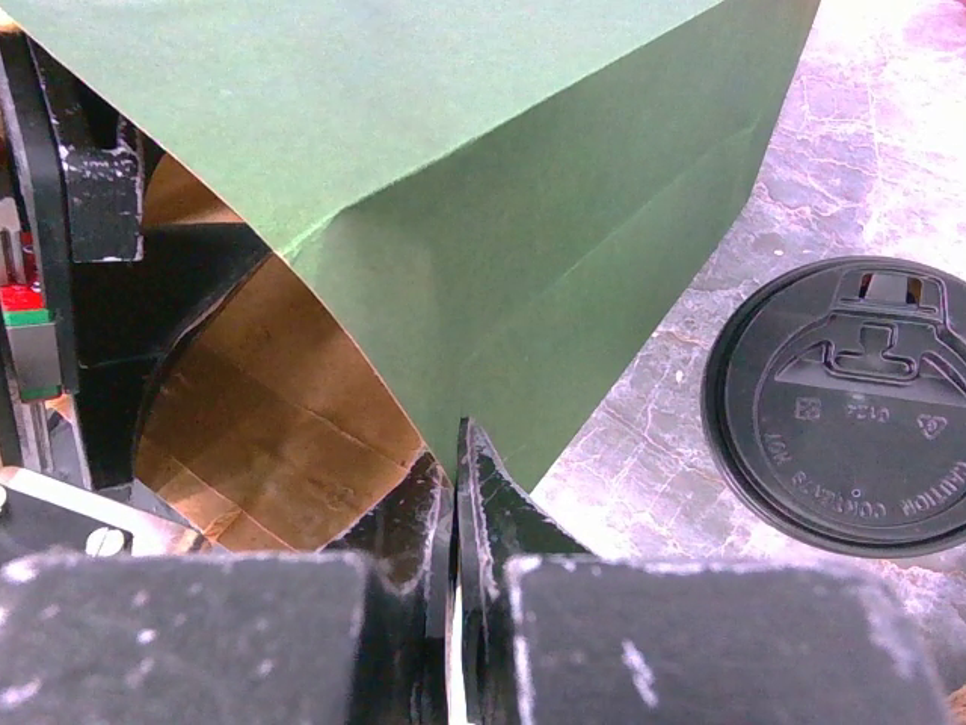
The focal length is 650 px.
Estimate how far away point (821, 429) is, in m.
0.186
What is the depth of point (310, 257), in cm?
8.8
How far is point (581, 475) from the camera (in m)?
0.323
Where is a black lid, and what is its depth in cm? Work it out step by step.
Location: (879, 391)
Edge pixels: (875, 259), (875, 556)
Apparent span = 556 - 259 = 297 px
Real span ≈ 8.4 cm
Distance from the camera = focal length × real span / apparent span = 650 × 8.4 / 297 = 18.4 cm
